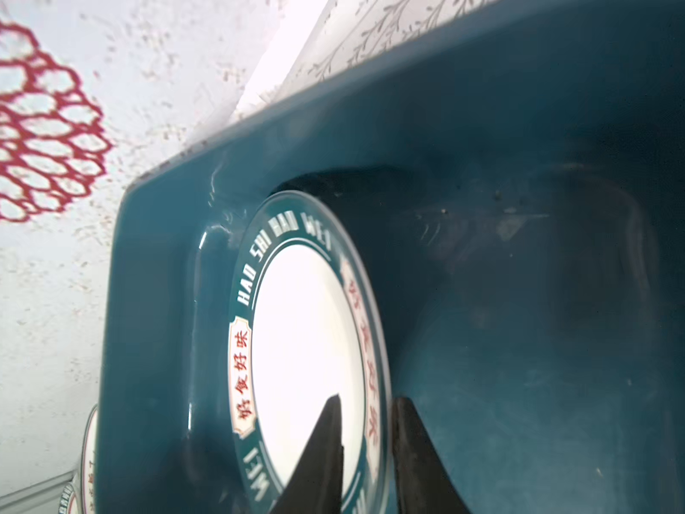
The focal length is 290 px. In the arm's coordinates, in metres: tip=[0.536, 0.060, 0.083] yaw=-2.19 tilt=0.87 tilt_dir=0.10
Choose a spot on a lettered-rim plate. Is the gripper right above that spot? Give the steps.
Lettered-rim plate: pixel (304, 339)
Where the gripper would land: (368, 412)
Offset right in the picture ~ -0.070 m
Offset up in the picture ~ 0.013 m
Picture right, in the arm's axes = (cos(yaw), sin(yaw)) = (cos(-2.19), sin(-2.19)) = (-0.580, -0.814)
Picture up, in the arm's axes = (-sin(yaw), cos(yaw)) = (0.814, -0.580)
Move = offset right * picture right + offset up * picture up = -0.070 * (-0.580, -0.814) + 0.013 * (0.814, -0.580) = (0.051, 0.049) m
Target = tip + move = (0.536, 0.060) + (0.051, 0.049) = (0.587, 0.109) m
Length of the move = sqrt(0.051**2 + 0.049**2) = 0.071 m
Lined up (within 0.02 m)? 0.071 >= 0.02, so no
